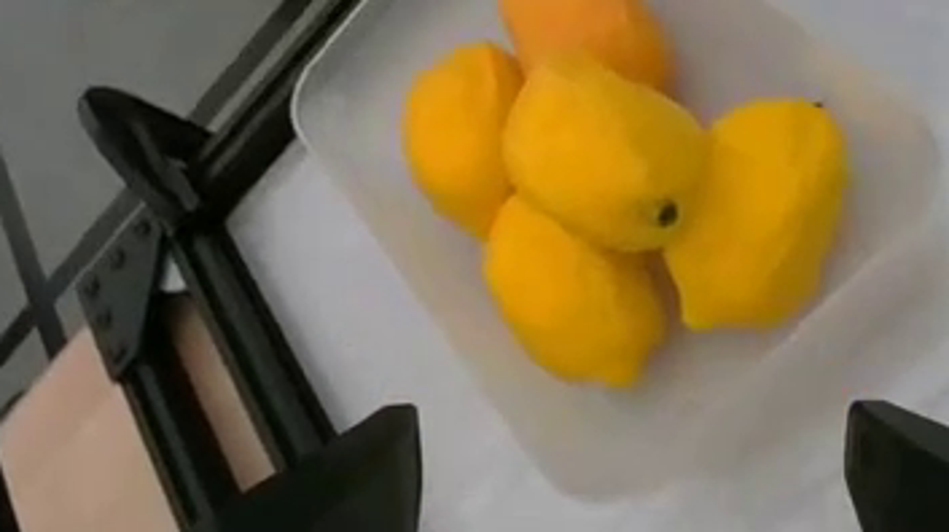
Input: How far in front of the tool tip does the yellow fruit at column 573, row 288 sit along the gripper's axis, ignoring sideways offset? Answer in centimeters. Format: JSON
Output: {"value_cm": 14.2}
